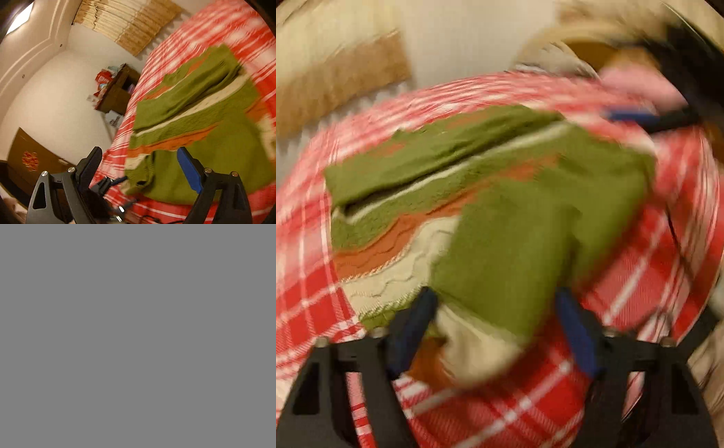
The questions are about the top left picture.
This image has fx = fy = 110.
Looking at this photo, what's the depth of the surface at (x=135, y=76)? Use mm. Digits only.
2225
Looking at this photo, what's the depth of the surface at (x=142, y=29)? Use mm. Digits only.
1444
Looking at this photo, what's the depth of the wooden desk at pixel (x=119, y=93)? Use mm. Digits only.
1794
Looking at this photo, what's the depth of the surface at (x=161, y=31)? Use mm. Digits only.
1459
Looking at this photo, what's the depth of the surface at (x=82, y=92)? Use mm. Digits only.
1943
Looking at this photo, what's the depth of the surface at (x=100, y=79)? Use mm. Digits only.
2105
